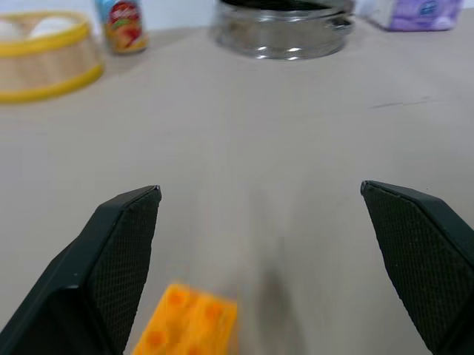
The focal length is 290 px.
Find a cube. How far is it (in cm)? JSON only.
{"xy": [188, 325], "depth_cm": 12.4}
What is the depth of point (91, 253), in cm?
6.1
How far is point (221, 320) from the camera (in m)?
0.125
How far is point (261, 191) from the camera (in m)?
0.228
